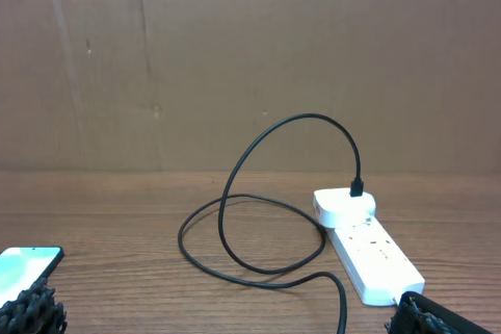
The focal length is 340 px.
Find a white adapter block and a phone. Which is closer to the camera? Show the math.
White adapter block: pixel (385, 276), depth ≈ 32.9 cm
Phone: pixel (24, 264), depth ≈ 38.6 cm
Compare the depths: 32.9 < 38.6
Closer to the camera: white adapter block
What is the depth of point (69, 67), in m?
0.566
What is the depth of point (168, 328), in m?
0.313
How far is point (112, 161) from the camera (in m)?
0.639
